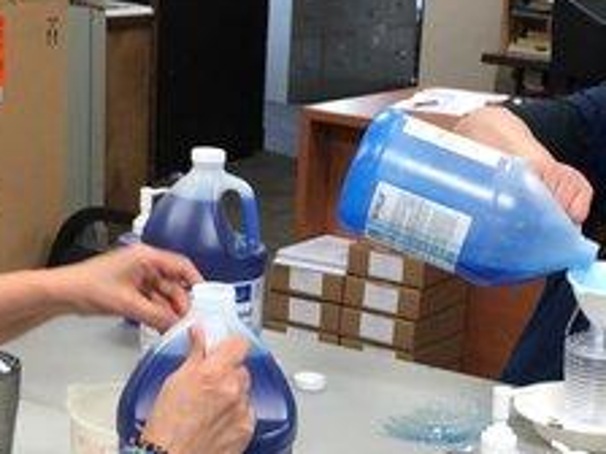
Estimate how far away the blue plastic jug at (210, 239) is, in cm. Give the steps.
Opposite edges: (139, 229), (261, 322)
True size ≈ 17.3 cm
Size in the image = √((261 − 139)² + (322 − 229)²) = 153 px
Focal length ≈ 1510 px
Depth = focal length × true size / size in the image = 1510 × 17.3 / 153 = 170.7 cm
